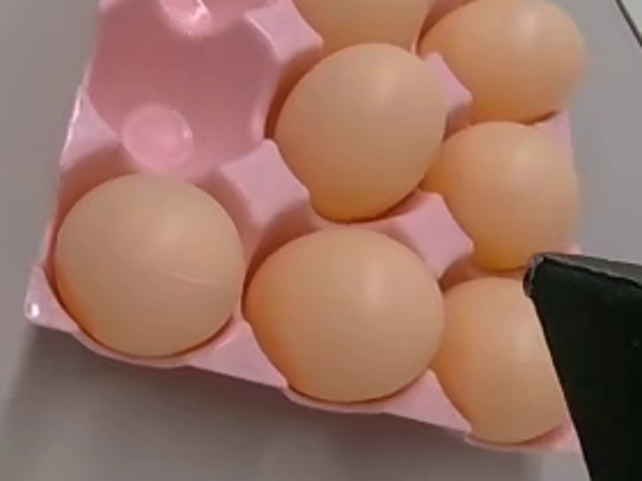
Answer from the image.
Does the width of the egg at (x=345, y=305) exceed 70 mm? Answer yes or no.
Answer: no
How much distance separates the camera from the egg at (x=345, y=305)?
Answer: It's 19.1 cm away.
